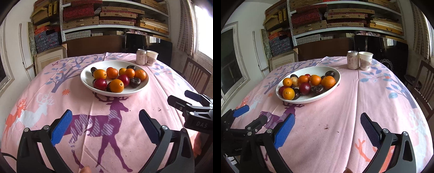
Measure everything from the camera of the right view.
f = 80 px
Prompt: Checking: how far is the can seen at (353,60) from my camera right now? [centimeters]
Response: approx. 36.5 cm

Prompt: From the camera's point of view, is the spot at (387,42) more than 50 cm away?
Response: yes

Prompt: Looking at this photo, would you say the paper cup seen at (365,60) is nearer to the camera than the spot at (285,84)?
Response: no

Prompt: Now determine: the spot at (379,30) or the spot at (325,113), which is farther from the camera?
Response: the spot at (379,30)

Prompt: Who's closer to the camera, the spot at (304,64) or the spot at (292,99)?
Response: the spot at (292,99)

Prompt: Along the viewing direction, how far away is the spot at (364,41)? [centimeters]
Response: approx. 85.1 cm

